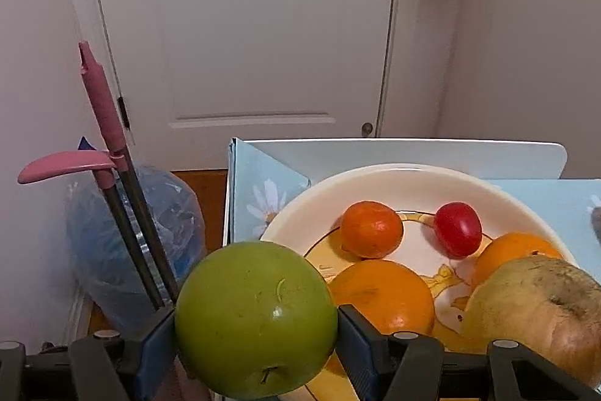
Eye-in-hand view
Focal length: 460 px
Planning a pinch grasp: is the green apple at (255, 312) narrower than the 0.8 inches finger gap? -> no
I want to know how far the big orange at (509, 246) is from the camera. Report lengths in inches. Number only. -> 8.8
